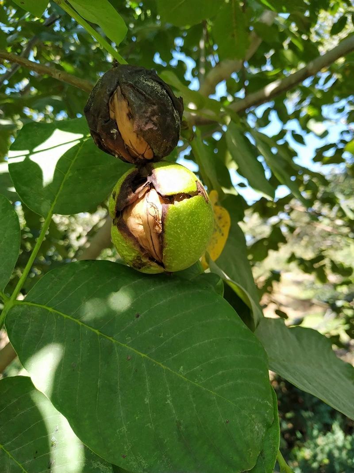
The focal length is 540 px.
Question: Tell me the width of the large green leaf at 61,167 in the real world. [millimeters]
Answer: 57

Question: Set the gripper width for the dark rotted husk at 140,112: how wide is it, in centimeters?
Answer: 4.4

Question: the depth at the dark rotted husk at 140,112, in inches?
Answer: 9.2

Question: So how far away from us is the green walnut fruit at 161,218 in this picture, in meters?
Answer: 0.230

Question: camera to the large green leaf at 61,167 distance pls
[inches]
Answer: 11.0

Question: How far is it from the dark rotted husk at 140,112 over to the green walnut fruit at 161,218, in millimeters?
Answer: 47

